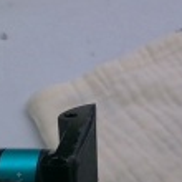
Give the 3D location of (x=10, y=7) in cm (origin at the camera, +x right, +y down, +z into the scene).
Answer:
(-5.5, -5.8, 26.1)

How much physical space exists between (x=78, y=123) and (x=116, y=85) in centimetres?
12.7

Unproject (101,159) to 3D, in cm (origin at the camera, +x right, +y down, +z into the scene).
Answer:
(0.6, 3.5, 18.4)

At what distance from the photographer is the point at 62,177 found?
75 millimetres

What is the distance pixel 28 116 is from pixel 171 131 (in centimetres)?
7.9

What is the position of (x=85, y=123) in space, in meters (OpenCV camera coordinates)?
(-0.001, 0.008, 0.093)

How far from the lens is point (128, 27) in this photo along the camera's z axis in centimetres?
25.4

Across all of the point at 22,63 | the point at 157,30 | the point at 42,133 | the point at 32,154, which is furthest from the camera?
the point at 157,30

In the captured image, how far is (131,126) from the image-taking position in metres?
0.198

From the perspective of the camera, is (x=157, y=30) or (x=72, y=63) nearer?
(x=72, y=63)

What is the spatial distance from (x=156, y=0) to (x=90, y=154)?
210mm

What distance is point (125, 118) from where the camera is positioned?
0.202 m

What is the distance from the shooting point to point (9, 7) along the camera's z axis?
261 mm

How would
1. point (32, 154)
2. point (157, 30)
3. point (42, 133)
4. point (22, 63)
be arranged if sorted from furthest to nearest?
point (157, 30), point (22, 63), point (42, 133), point (32, 154)

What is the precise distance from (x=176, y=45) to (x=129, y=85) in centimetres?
5.2

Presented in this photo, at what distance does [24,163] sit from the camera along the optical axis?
8.0cm

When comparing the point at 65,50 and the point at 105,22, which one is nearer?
the point at 65,50

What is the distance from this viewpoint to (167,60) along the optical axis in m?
0.234

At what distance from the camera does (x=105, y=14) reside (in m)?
0.263

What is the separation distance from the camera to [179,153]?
7.39 inches

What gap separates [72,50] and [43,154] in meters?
0.159

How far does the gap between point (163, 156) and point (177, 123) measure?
25 millimetres

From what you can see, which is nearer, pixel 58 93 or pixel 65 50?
pixel 58 93
